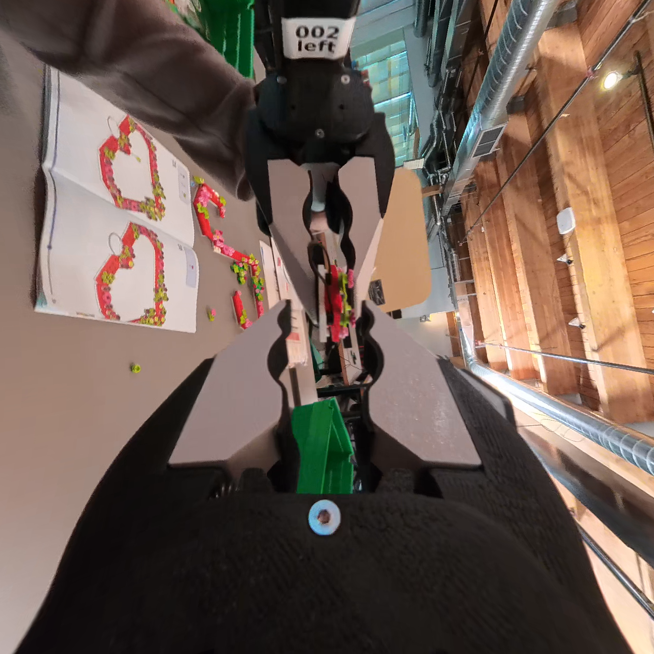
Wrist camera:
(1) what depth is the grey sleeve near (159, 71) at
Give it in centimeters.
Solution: In camera coordinates, the grey sleeve near (159, 71) has a depth of 19.6 centimetres.
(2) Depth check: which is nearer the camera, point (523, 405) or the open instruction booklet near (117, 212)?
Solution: Weighing point (523, 405) against the open instruction booklet near (117, 212) for camera distance, the nearer is the open instruction booklet near (117, 212).
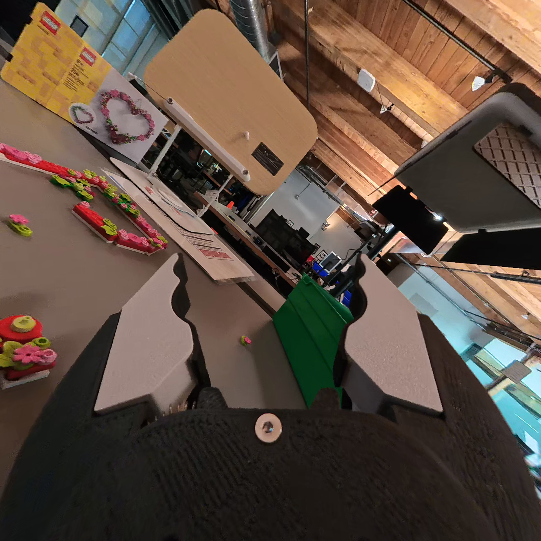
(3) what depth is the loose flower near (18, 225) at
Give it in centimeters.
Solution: In camera coordinates, the loose flower near (18, 225) has a depth of 17.4 centimetres.
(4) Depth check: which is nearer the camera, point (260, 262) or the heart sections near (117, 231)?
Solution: Weighing point (260, 262) against the heart sections near (117, 231) for camera distance, the nearer is the heart sections near (117, 231).
